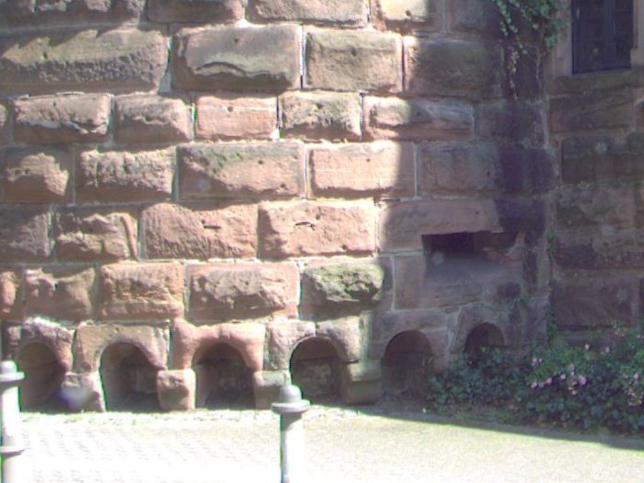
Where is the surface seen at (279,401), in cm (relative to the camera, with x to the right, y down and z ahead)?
(-30, 119, 718)

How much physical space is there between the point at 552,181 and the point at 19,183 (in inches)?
168

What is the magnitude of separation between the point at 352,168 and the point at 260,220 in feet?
2.61

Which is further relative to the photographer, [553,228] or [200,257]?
[553,228]

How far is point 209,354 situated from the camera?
7.58 metres

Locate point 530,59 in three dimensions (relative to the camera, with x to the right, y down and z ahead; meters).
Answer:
(1.81, -1.54, 7.72)

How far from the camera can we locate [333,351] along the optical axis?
757cm

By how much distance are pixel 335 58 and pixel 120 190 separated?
6.13 ft

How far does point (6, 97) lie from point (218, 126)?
1715mm

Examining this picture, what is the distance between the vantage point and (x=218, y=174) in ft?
23.1

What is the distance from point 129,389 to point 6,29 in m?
2.84

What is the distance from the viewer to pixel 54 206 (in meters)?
7.49

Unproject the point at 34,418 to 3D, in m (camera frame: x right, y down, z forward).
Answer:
(-2.07, 1.27, 7.32)

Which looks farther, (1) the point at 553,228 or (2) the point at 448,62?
(1) the point at 553,228

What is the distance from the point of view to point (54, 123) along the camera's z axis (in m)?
7.41

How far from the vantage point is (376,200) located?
23.7 feet

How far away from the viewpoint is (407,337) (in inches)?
302

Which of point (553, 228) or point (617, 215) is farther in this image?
point (553, 228)

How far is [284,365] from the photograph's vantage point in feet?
23.3

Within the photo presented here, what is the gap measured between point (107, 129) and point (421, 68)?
7.89ft

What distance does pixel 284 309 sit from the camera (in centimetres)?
712
